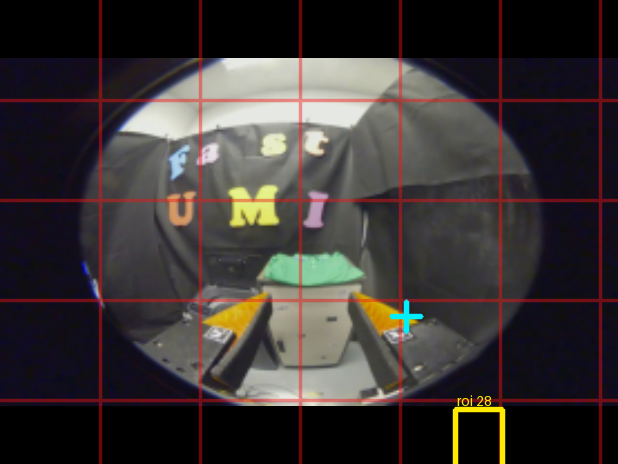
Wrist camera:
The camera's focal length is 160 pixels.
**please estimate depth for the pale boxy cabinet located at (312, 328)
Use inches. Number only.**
21.2

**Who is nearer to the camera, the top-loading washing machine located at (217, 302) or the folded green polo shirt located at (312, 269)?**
folded green polo shirt

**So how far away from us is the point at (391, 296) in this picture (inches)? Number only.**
28.9

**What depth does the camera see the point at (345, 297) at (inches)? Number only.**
19.9

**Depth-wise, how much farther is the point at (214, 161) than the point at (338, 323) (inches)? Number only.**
14.0

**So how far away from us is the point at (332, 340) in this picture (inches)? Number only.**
22.6

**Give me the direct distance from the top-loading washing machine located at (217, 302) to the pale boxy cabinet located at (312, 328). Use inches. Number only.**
21.4

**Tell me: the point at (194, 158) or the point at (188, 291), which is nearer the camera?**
point at (194, 158)

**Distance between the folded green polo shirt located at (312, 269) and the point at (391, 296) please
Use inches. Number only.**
21.7

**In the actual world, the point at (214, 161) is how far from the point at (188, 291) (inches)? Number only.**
52.9

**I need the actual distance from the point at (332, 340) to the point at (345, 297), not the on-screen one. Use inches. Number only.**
13.2

